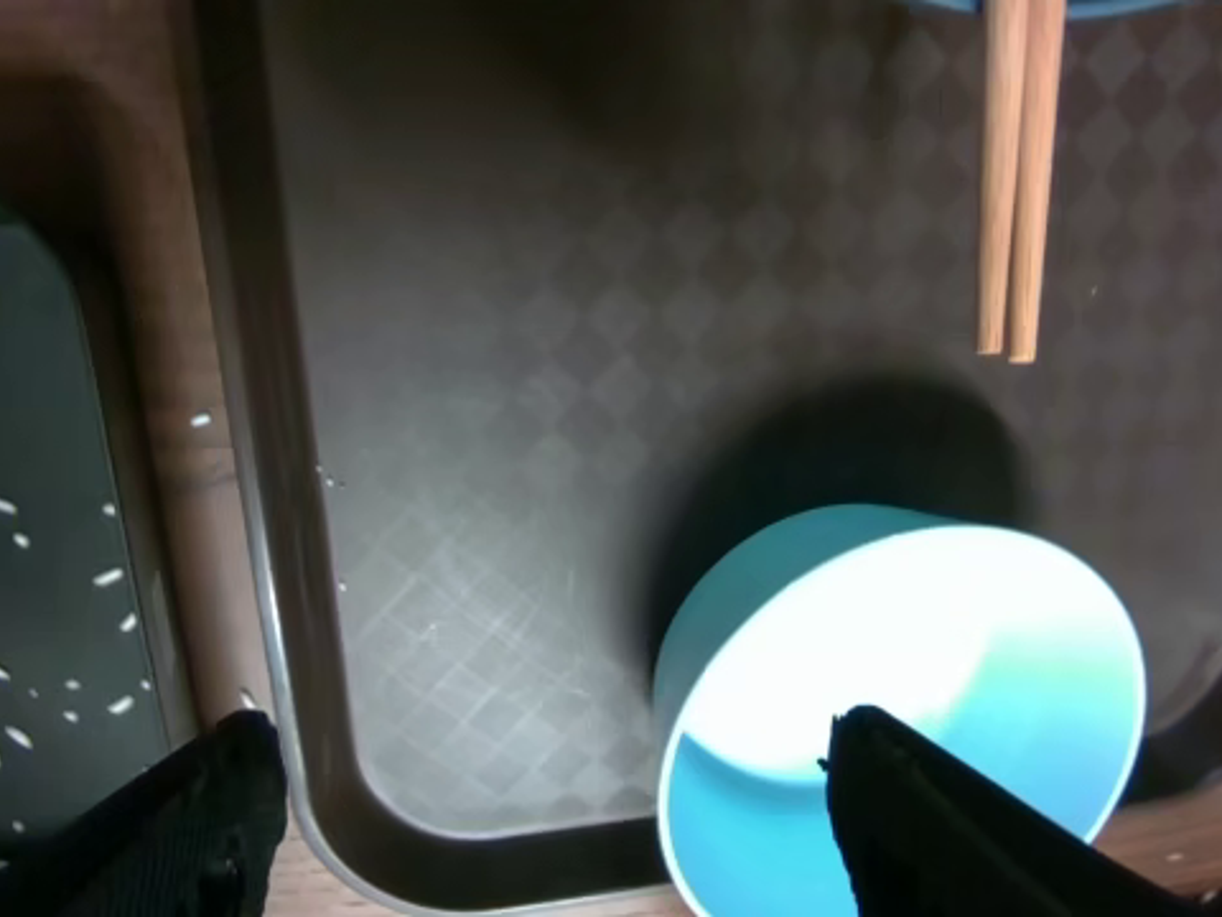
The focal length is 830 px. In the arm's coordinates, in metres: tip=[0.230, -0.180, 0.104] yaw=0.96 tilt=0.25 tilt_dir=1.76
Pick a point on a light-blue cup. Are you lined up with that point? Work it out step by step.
Light-blue cup: pixel (925, 615)
Going straight down, the gripper lands at: (462, 474)
Offset right in the image: about 0.131 m
Offset up in the image: about -0.046 m
Image right, in the arm's axes = (cos(yaw), sin(yaw)) = (cos(0.96), sin(0.96)) = (0.574, 0.819)
Image up, in the arm's axes = (-sin(yaw), cos(yaw)) = (-0.819, 0.574)
Move = offset right * image right + offset up * image up = 0.131 * (0.574, 0.819) + (-0.046) * (-0.819, 0.574) = (0.113, 0.081) m
New position = tip + move = (0.230, -0.180) + (0.113, 0.081) = (0.343, -0.099) m
Distance to move = sqrt(0.113^2 + 0.081^2) = 0.139 m
Lined up (within 0.02 m)? 0.139 >= 0.02, so no
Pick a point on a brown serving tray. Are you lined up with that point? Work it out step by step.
Brown serving tray: pixel (589, 220)
Going straight down, the gripper lands at: (462, 474)
Offset right in the image: about 0.030 m
Offset up in the image: about 0.060 m
Image right, in the arm's axes = (cos(yaw), sin(yaw)) = (cos(0.96), sin(0.96)) = (0.574, 0.819)
Image up, in the arm's axes = (-sin(yaw), cos(yaw)) = (-0.819, 0.574)
Move = offset right * image right + offset up * image up = 0.030 * (0.574, 0.819) + 0.060 * (-0.819, 0.574) = (-0.032, 0.059) m
New position = tip + move = (0.230, -0.180) + (-0.032, 0.059) = (0.198, -0.121) m
Distance to move = sqrt((-0.032)^2 + 0.059^2) = 0.067 m
Lined up (within 0.02 m)? 0.067 >= 0.02, so no
